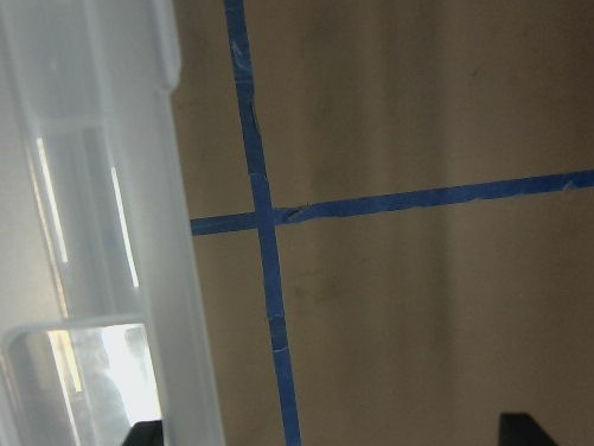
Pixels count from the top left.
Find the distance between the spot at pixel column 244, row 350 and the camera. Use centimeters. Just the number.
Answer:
33.9
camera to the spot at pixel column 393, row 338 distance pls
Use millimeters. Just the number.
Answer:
340
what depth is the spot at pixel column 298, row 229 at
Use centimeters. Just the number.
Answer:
32.0
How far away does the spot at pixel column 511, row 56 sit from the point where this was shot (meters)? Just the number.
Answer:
0.298
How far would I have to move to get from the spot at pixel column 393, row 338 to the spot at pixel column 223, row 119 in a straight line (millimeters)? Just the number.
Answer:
168
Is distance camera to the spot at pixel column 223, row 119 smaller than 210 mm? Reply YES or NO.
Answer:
NO
